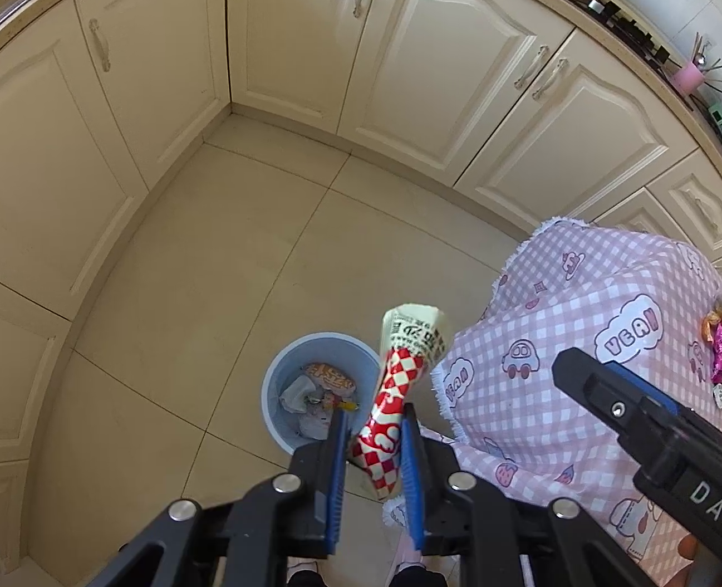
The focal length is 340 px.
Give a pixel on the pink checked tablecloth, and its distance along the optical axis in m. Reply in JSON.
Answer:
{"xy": [562, 316], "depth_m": 0.332}

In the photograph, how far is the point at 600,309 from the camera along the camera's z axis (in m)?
0.29

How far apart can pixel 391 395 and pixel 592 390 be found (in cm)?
7.6

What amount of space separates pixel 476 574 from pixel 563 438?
0.30m

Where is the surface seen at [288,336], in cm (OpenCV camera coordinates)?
(-18.7, 10.9, 86.7)

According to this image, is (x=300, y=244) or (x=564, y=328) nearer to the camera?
(x=564, y=328)

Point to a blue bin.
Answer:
(278,387)

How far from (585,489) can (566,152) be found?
0.82m

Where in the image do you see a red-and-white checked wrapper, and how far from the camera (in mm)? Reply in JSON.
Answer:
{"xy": [400, 381], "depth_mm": 114}

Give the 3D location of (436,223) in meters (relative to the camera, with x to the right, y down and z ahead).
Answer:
(0.240, -0.229, 1.074)

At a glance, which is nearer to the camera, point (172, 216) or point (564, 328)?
point (564, 328)

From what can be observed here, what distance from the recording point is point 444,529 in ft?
0.20

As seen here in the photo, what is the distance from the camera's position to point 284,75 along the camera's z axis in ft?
2.80

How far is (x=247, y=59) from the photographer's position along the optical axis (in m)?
0.82

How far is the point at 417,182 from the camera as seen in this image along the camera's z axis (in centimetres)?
110.4

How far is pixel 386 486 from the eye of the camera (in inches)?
4.06

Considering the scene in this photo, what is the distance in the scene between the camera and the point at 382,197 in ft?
3.50

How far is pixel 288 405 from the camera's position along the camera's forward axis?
2.505 ft

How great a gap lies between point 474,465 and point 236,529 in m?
0.35

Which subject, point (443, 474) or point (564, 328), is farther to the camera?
point (564, 328)
